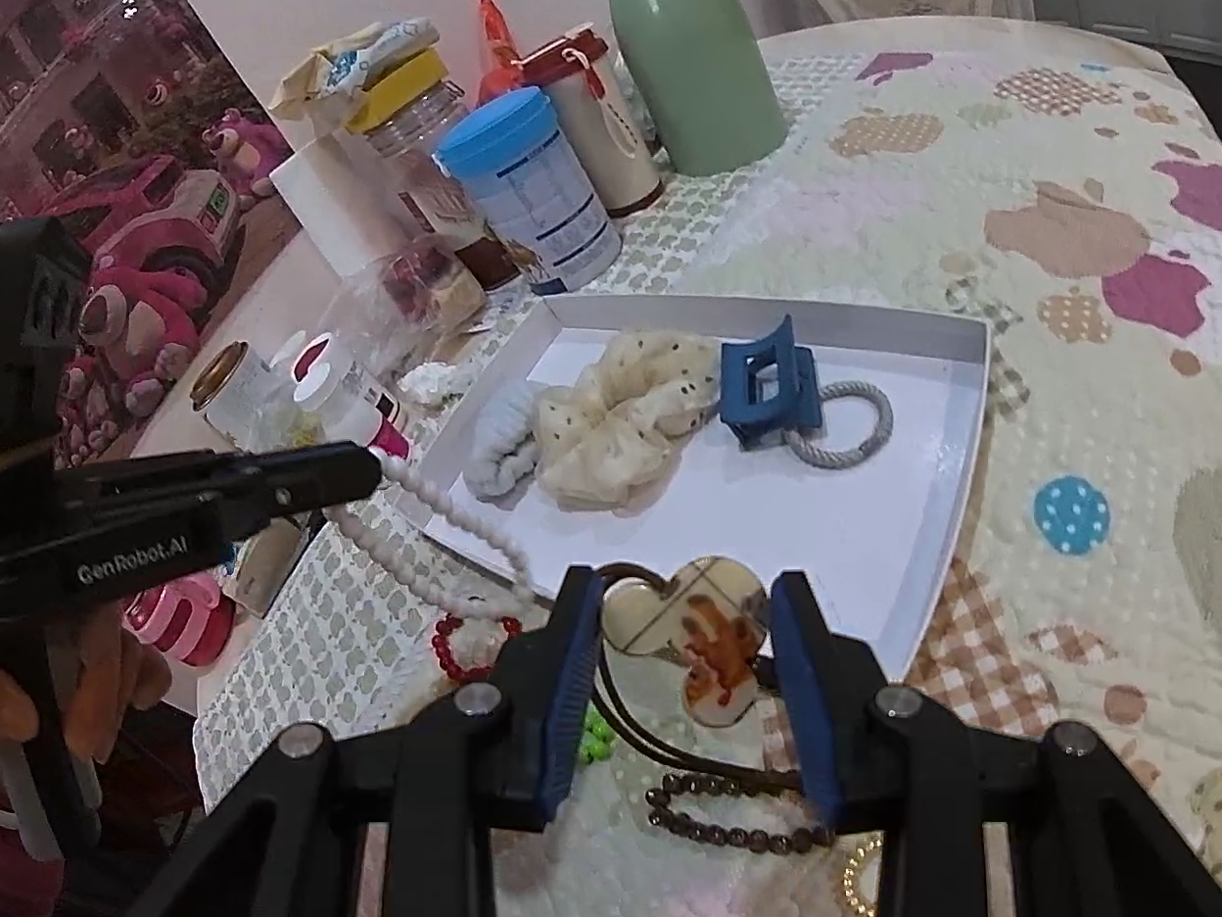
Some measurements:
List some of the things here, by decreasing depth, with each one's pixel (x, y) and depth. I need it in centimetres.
- white can with blue lid: [511, 155], 42.3 cm
- blue hair claw clip: [770, 386], 34.6 cm
- cream fabric scrunchie: [602, 438], 34.0 cm
- grey hair tie: [812, 455], 30.5 cm
- white shallow box: [874, 542], 27.1 cm
- dark brown bead bracelet: [803, 840], 19.5 cm

